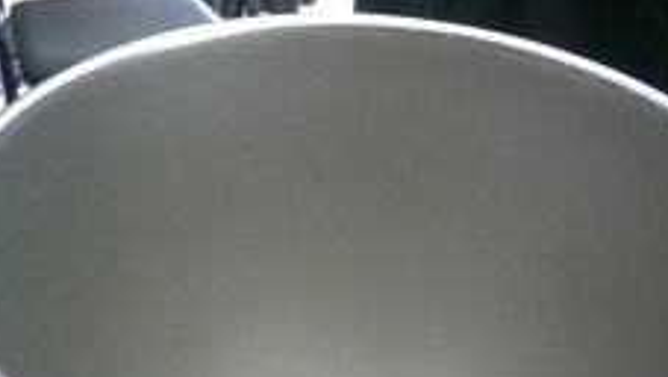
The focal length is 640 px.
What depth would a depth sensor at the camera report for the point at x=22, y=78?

94.7 centimeters

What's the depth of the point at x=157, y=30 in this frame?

106.4 centimeters

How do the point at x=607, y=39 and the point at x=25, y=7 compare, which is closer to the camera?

the point at x=25, y=7

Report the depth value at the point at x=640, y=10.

122.1 centimeters

